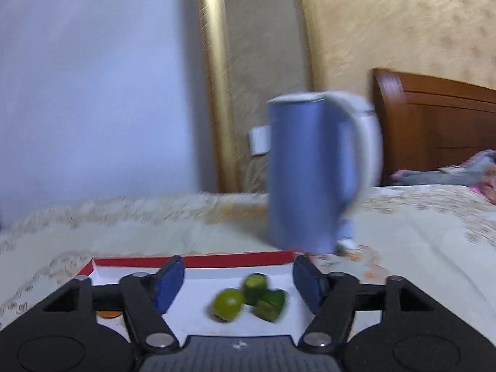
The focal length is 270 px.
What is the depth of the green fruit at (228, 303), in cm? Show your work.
Real size: about 3.1 cm
Opposite edges: (215, 297), (241, 310)
Size in the image = sqrt((241 - 215)^2 + (310 - 297)^2) = 29 px
Depth = focal length * real size / size in the image = 270 * 3.1 / 29 = 28.9 cm
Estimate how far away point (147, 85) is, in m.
0.914
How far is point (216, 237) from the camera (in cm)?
47.7
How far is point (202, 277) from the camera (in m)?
0.351
